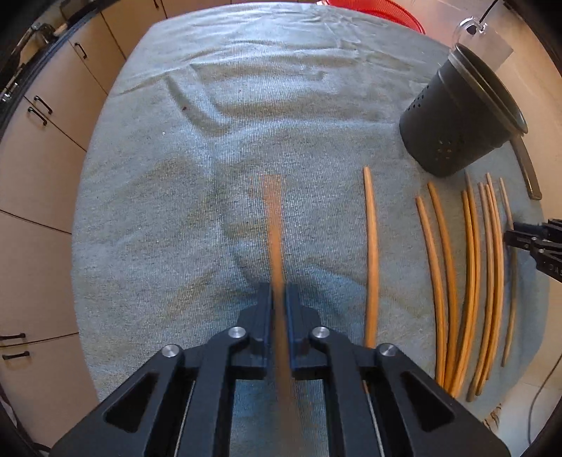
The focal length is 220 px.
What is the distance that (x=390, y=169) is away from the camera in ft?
0.49

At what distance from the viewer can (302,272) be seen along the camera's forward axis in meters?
0.13

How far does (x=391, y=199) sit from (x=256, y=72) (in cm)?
16.5

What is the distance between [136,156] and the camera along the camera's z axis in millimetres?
139

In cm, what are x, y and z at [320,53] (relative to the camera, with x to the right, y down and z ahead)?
(4.6, -20.1, 17.4)

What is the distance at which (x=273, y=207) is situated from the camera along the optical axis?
13.7cm

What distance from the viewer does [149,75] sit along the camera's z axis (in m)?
0.16

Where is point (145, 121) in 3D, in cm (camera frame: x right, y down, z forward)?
(-11.8, -10.1, 14.6)

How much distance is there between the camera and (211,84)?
0.513 ft

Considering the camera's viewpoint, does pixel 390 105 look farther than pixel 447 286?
Yes

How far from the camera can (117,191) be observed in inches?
5.22

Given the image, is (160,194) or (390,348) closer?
(390,348)

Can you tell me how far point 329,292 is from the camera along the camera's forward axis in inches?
5.08

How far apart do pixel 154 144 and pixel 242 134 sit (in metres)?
0.07

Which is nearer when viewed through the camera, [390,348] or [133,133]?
[390,348]

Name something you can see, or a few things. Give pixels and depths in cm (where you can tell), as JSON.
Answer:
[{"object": "grey-blue cloth", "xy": [210, 140], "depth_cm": 14.5}, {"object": "dark perforated utensil cup", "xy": [456, 116]}, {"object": "red basin", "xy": [379, 13]}, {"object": "wooden chopstick", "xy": [274, 225], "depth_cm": 13.5}]

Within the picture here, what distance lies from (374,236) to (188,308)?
0.13m

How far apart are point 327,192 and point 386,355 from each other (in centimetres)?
10.8
